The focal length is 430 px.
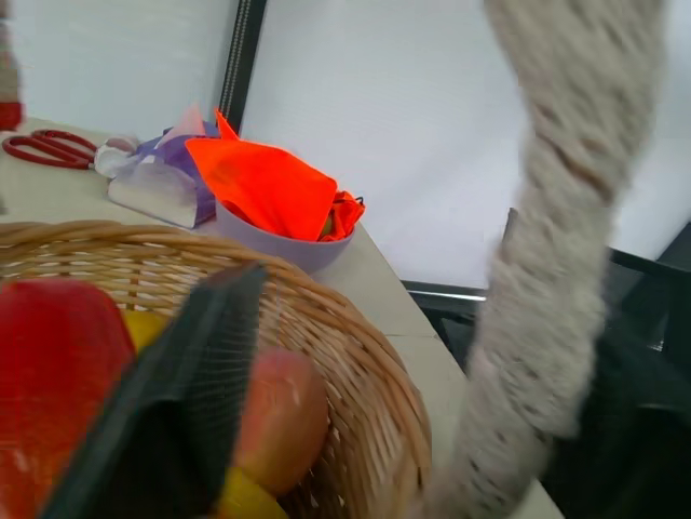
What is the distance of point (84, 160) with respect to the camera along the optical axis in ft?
1.554

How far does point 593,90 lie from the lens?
0.078 metres

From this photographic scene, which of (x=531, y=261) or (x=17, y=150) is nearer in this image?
(x=531, y=261)

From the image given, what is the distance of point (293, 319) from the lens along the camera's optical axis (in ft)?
0.706

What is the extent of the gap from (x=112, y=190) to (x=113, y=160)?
0.178ft

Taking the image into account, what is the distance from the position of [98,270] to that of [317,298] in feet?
0.351

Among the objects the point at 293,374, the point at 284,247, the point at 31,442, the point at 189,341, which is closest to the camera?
the point at 189,341

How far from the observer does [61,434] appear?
0.096 m

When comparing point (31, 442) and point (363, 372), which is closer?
point (31, 442)

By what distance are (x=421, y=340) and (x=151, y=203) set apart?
10.99 inches

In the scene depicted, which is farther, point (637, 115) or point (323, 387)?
point (323, 387)

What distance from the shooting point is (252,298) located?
9.1 centimetres

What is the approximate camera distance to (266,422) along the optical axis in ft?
0.542

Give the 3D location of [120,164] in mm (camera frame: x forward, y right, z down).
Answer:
(432, -225, -97)

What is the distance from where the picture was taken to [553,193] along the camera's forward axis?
0.265 ft

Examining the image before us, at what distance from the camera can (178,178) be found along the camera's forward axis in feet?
1.325

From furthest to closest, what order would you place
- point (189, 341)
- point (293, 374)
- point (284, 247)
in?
1. point (284, 247)
2. point (293, 374)
3. point (189, 341)

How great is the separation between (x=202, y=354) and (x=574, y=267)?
0.064 metres

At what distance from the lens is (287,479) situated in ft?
0.547

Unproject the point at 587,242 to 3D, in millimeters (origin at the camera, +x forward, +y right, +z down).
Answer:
(74, 43, -3)

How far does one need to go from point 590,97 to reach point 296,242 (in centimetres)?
29.1

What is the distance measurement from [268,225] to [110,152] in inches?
8.45

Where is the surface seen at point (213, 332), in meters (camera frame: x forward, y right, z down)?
(0.068, -0.020, 0.012)
